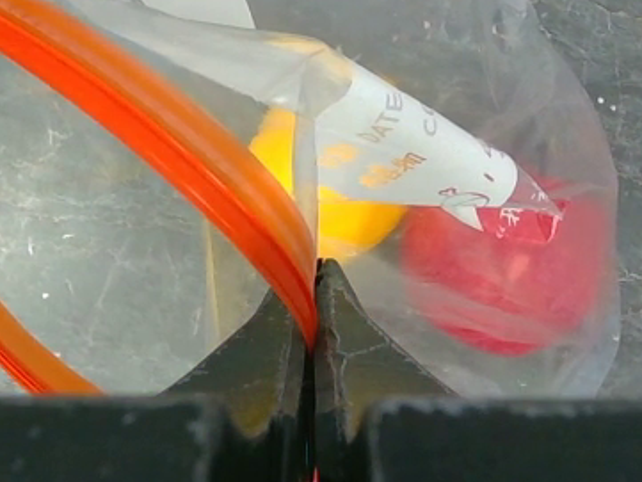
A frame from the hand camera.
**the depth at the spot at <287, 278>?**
Maybe 11.9 centimeters.

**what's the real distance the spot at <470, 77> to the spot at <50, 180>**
It comes to 19.1 centimeters.

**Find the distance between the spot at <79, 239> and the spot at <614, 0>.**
They're about 26.6 centimeters apart.

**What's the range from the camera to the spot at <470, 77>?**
Maybe 31.2 centimeters.

